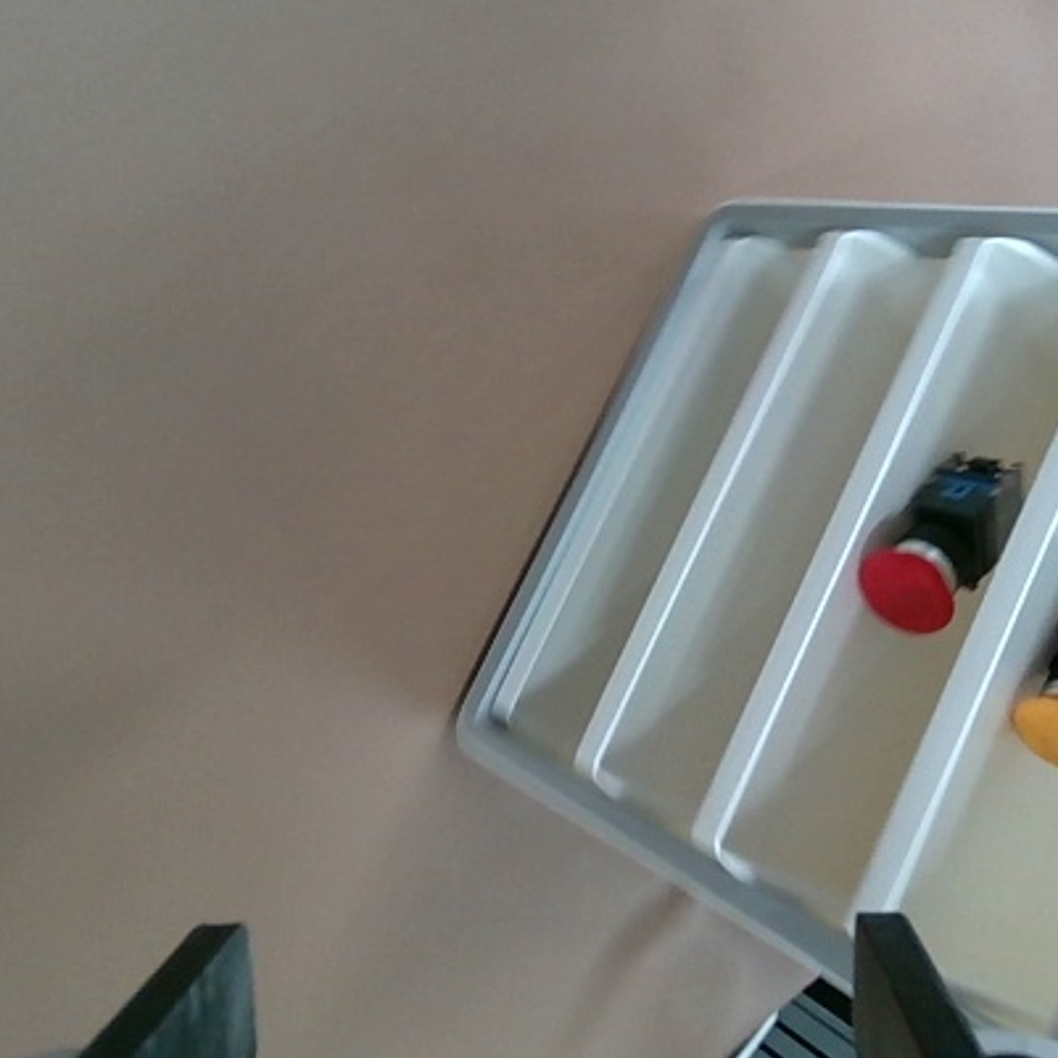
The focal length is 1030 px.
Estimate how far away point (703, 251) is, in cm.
48.6
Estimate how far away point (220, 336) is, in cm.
35.1
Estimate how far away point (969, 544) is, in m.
0.385
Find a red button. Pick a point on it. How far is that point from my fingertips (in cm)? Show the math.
Where the fingertips would meet: at (558, 941), depth ~ 16.4 cm
Red button: at (919, 571), depth ~ 37.0 cm
Forward = object depth - fingertip depth = 37.0 - 16.4 = 20.6 cm
Right of the fingertips ~ 11.8 cm
Down from the fingertips ~ -5.6 cm
Distance = sqrt(forward**2 + right**2 + down**2) = sqrt(20.6**2 + 11.8**2 + (-5.6)**2) = 24.4 cm
